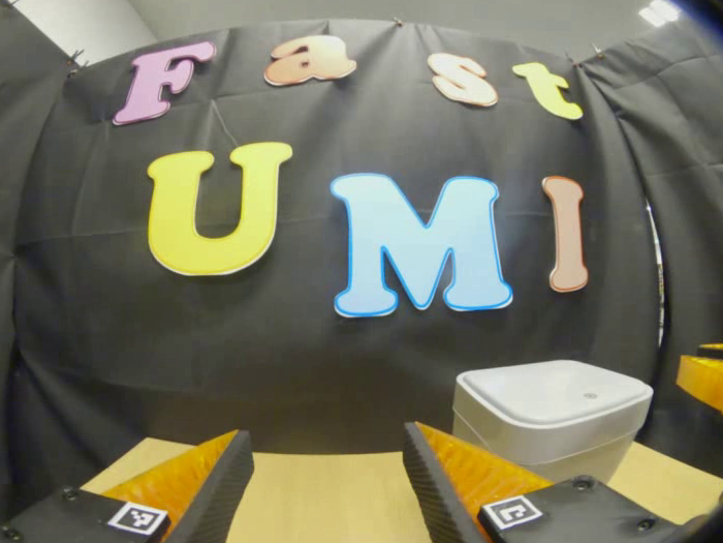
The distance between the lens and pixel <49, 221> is 55.3 centimetres.
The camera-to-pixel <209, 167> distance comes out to 62.0 centimetres.
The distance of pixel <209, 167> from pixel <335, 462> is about 76.2 centimetres.
